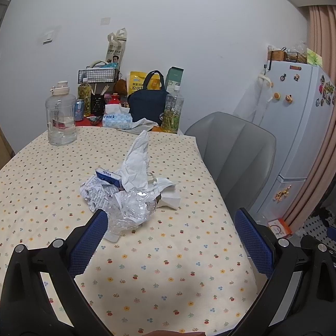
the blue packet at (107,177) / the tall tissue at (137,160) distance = 0.06 meters
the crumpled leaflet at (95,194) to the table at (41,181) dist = 0.20 meters
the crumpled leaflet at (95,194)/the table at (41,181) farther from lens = the table
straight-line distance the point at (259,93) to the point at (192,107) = 0.61 meters
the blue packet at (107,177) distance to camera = 0.28 meters
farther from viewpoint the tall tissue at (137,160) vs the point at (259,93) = the point at (259,93)
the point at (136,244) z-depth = 0.24 meters
